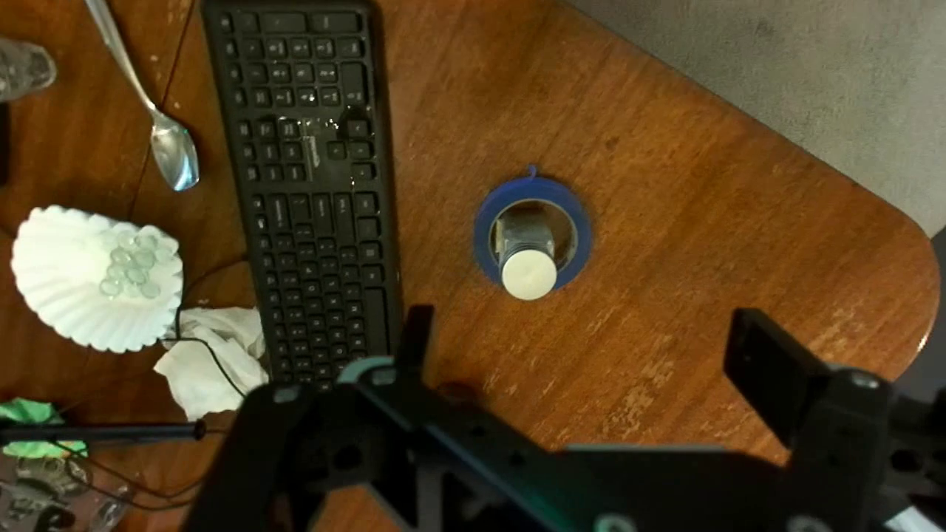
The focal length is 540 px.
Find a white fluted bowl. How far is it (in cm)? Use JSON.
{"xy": [60, 261], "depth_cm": 51.4}
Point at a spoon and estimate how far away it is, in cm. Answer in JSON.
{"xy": [172, 142], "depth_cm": 47.2}
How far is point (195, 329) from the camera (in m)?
0.547
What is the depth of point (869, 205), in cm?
48.5
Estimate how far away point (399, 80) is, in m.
0.460
